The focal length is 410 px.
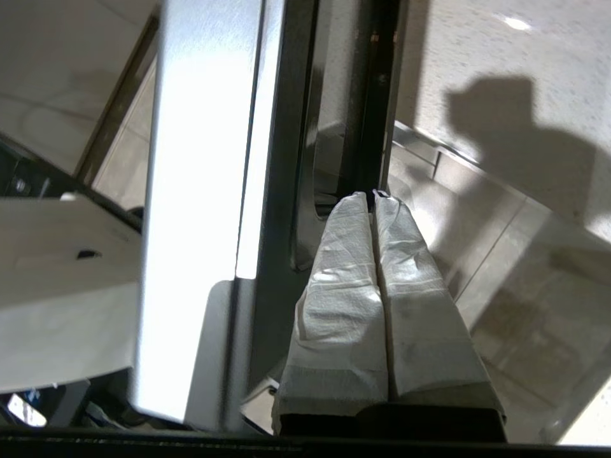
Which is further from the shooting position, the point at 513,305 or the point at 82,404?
the point at 82,404

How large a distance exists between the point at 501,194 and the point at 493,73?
0.334ft

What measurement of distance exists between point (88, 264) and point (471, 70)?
0.378 m

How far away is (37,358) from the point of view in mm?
339

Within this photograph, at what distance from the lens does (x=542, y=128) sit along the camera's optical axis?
325 millimetres

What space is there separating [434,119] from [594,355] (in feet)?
0.807

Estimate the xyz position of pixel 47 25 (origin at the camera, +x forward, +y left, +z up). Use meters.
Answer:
(1.034, 0.631, 0.499)

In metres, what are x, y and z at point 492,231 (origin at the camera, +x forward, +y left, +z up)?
(0.354, -0.167, -0.002)

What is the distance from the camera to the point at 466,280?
37.0cm

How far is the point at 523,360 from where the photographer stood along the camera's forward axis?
359mm

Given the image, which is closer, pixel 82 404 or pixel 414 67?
pixel 414 67

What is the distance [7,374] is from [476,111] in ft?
1.400

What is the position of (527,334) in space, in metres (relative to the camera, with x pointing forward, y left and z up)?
(0.355, -0.201, -0.095)

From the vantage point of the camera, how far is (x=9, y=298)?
0.956 feet

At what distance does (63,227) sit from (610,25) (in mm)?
520

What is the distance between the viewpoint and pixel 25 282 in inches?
12.40

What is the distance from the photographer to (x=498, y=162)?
33.8 cm

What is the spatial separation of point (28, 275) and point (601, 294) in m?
0.460

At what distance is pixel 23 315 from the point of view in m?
0.300

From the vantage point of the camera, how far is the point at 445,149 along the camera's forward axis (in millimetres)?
348
